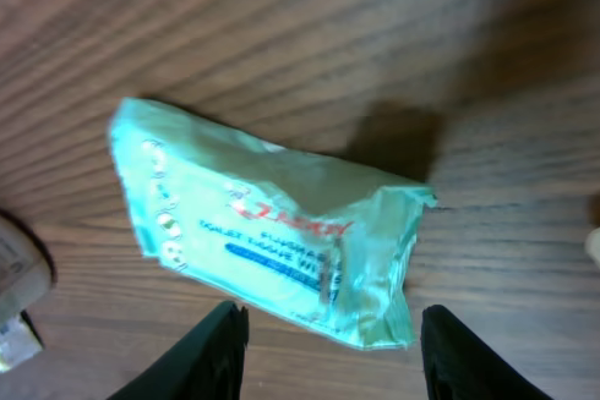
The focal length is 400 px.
Teleop here, how wide is the teal packet @ (282, 223) so I can set the jaws? Tell me briefly.
The span of the teal packet @ (282, 223) from edge to edge is 5.6 cm.

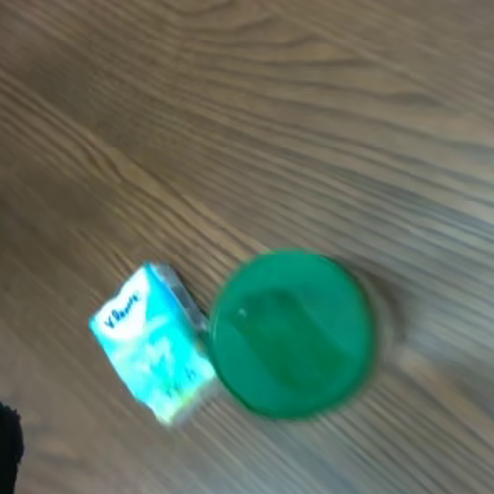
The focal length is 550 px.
Teleop here, how wide is the green lid @ (293, 335) so I can set the jaws? Tell me briefly.
The span of the green lid @ (293, 335) from edge to edge is 6.7 cm.

